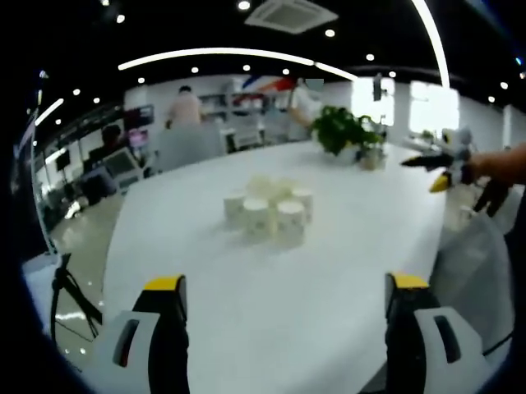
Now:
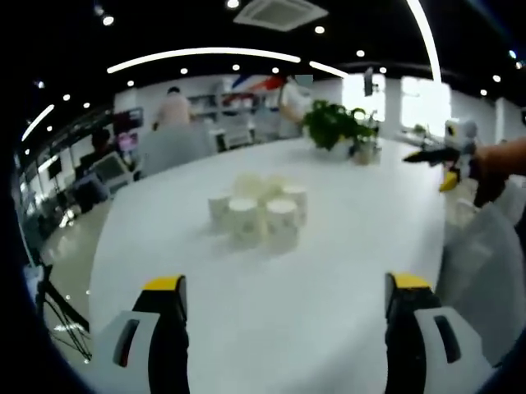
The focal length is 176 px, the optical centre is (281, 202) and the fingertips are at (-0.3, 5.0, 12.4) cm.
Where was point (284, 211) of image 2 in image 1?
[293, 212]
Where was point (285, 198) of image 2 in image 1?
[294, 200]
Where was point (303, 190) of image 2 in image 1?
[310, 193]
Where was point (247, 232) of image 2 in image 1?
[259, 229]
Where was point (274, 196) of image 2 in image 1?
[284, 198]
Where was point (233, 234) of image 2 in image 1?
[246, 230]
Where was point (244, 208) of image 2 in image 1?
[256, 208]
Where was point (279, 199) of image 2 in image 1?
[289, 201]
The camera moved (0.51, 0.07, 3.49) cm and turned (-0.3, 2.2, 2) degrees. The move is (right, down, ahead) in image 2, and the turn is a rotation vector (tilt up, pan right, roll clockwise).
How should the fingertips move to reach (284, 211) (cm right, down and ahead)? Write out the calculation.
Match in image 1: (293, 212)
Lens distortion: small
Corrected for the turn = (293, 212) rotated by (0.3, -2.2, -2) degrees = (287, 211)
Shift in x = 287 - 284 = 3 px, too small to triangulate
Depth ≈ 28.5 cm
Right of the camera = (x - centre x) · depth / focal length = (284 - 281) · 28.5 / 176 = 0.5 cm
Down from the camera = (y - centre y) · depth / focal length = (211 - 202) · 28.5 / 176 = 1.5 cm
From the fingertips = (right, down, depth) - fingertips = (0.5, 1.5, 28.5) - (-0.3, 5.0, 12.4) = (0.8, -3.5, 16.1) cm
Between the fingers? no
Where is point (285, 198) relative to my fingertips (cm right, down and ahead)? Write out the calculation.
Match in image 1: (294, 200)
Lens distortion: small
Corrected for the turn = (294, 200) rotated by (0.3, -2.2, -2) degrees = (287, 199)
Shift in x = 287 - 285 = 2 px, too small to triangulate
Depth ≈ 35.0 cm
Right of the camera = (x - centre x) · depth / focal length = (285 - 281) · 35.0 / 176 = 0.8 cm
Down from the camera = (y - centre y) · depth / focal length = (198 - 202) · 35.0 / 176 = -0.8 cm
From the fingertips = (right, down, depth) - fingertips = (0.8, -0.8, 35.0) - (-0.3, 5.0, 12.4) = (1.1, -5.8, 22.6) cm
Between the fingers? no
